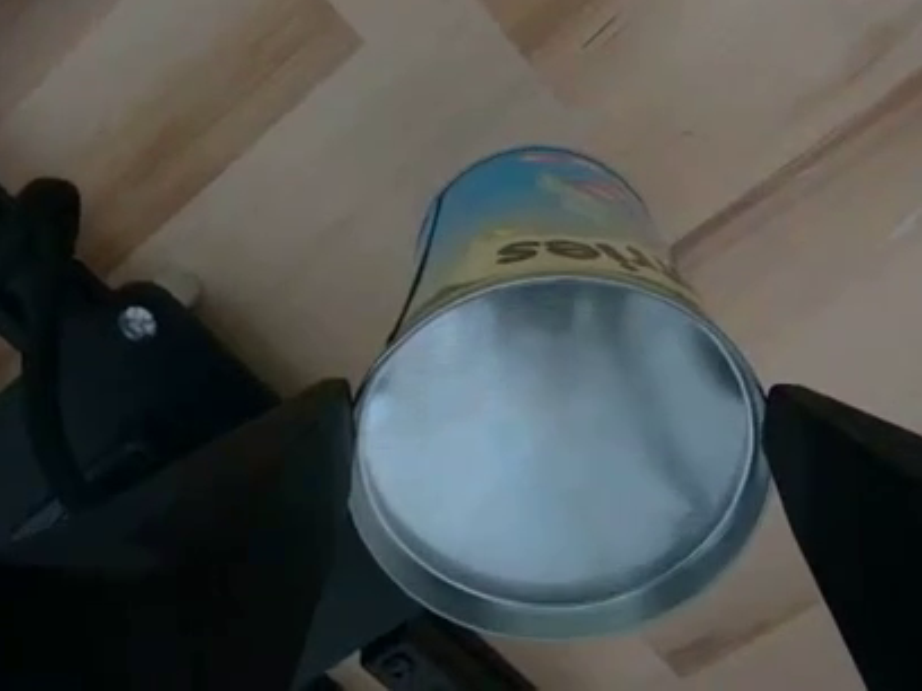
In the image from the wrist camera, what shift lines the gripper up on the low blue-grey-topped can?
left by 0.2cm, down by 1.5cm
